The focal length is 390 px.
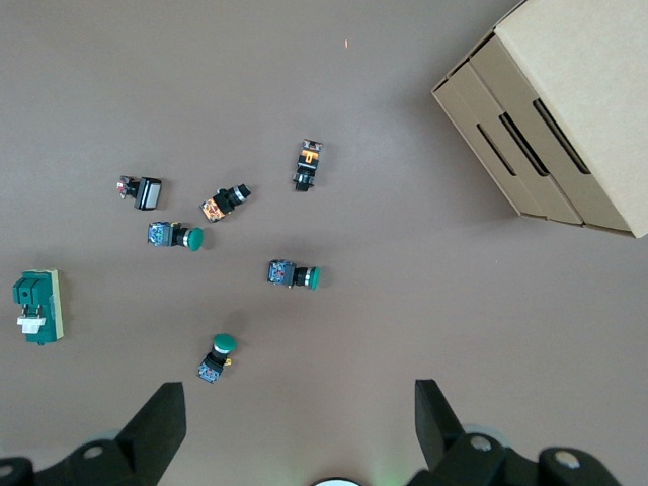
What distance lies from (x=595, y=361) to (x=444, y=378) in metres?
0.25

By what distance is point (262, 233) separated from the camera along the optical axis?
2.091 feet

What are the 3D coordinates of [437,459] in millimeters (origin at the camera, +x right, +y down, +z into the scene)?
(34, 65, 119)

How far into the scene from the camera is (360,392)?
67.8 cm

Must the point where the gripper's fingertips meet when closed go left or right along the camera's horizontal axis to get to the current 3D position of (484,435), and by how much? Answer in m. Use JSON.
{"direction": "right", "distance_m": 0.055}

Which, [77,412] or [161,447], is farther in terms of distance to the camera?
[77,412]

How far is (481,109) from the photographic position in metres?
0.48

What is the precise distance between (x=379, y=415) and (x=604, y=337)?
1.318 feet

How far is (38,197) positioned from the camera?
63.8cm

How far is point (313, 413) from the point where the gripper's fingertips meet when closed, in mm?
575

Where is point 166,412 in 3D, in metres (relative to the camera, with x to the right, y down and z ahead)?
(-0.054, 0.057, 0.131)

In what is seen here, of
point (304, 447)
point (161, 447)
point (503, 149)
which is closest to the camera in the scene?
point (161, 447)

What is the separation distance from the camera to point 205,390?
0.69 m

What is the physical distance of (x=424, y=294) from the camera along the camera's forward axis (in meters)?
0.65

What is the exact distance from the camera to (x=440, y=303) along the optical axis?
648 millimetres

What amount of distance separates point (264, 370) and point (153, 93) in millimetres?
486

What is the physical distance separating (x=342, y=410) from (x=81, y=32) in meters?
0.74

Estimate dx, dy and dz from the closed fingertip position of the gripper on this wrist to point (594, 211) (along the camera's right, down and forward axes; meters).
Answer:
(0.294, -0.095, 0.245)

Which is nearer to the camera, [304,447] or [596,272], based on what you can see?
[596,272]

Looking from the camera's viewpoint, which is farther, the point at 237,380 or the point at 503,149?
the point at 237,380

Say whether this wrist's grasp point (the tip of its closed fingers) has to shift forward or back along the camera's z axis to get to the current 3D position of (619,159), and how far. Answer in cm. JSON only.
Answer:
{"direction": "forward", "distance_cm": 19.8}

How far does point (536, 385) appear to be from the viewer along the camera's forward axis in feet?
2.19

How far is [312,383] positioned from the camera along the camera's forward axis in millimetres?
678

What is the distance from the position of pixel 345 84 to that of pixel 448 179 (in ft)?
0.71

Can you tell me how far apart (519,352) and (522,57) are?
49.0 cm

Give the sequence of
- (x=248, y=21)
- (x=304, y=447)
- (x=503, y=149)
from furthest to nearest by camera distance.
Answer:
(x=304, y=447) → (x=248, y=21) → (x=503, y=149)

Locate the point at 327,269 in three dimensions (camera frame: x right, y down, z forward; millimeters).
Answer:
(2, 41, 644)
